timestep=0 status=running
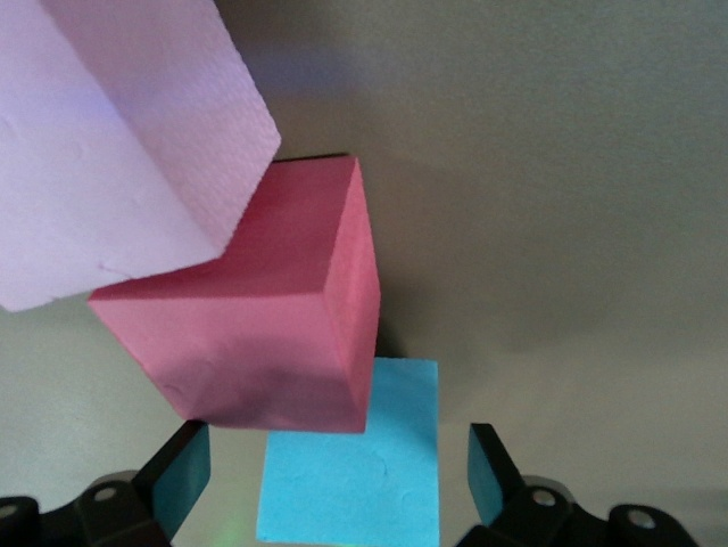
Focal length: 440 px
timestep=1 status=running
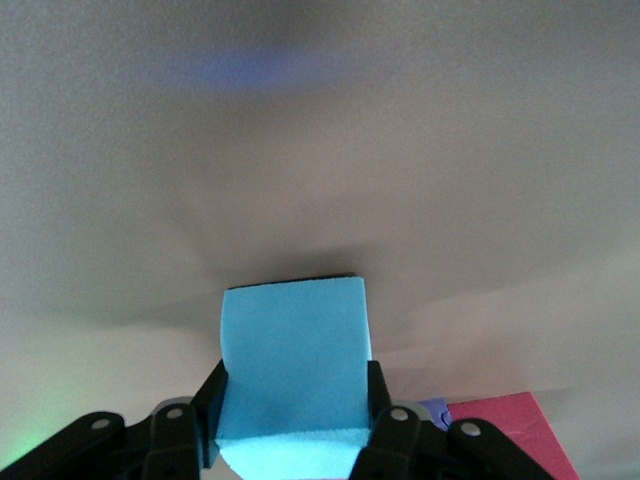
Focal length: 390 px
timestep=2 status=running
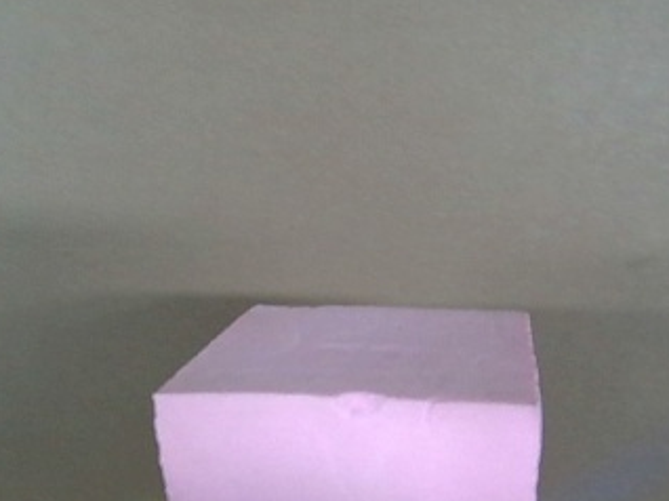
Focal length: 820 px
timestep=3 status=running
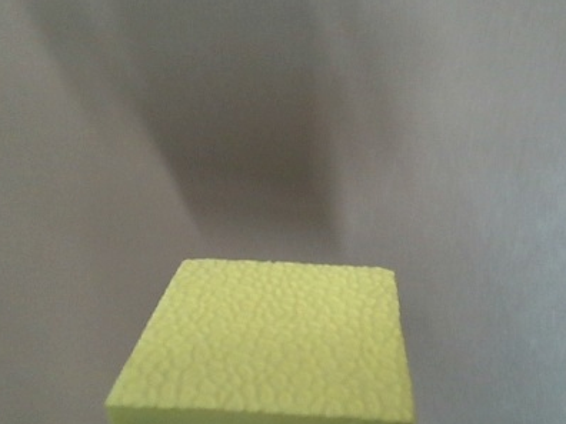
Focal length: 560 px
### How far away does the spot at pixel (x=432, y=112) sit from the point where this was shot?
~21.1 cm

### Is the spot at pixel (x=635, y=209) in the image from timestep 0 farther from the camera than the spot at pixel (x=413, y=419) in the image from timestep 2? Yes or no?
yes

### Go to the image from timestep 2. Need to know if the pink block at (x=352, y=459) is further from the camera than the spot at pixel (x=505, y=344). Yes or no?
no

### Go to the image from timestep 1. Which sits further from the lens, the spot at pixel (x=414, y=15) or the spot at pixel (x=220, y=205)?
the spot at pixel (x=220, y=205)

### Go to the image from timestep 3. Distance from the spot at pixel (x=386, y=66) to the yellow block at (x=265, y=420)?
~14.9 cm

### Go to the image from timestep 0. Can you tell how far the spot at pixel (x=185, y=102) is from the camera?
~8.9 cm

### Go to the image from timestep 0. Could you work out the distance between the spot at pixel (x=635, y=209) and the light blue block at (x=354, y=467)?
~12.9 cm

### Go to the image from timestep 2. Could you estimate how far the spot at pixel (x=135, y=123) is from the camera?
~26.7 cm

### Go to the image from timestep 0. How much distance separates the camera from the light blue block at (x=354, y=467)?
~14.8 cm

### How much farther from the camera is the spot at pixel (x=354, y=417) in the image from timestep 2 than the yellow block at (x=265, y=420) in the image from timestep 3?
2.5 cm

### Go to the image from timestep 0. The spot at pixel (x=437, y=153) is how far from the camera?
~13.8 cm

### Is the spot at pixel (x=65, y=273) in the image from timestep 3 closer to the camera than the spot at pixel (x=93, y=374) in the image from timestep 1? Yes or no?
no

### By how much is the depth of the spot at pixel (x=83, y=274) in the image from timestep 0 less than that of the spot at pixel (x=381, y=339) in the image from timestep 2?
6.6 cm

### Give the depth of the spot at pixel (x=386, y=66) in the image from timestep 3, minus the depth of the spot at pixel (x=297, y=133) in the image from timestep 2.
-5.8 cm

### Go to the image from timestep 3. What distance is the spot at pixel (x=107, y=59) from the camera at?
~23.4 cm

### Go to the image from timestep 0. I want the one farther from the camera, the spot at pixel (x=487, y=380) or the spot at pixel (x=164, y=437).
the spot at pixel (x=164, y=437)

